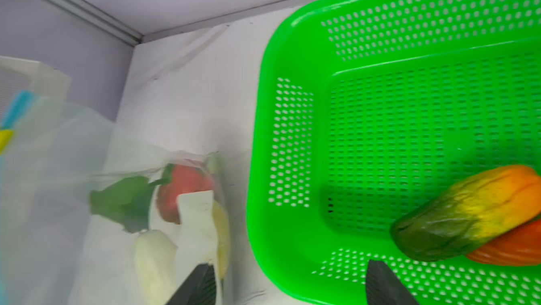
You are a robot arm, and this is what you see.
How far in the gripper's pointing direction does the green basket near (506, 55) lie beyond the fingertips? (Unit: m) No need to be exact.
0.21 m
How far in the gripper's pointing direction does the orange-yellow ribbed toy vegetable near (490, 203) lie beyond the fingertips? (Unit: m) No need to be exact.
0.10 m
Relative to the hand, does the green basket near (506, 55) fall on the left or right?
right
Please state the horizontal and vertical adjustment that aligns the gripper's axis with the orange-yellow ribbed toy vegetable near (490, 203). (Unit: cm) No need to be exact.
right by 17 cm; down by 7 cm
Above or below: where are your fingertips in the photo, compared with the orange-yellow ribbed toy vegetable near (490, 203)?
below
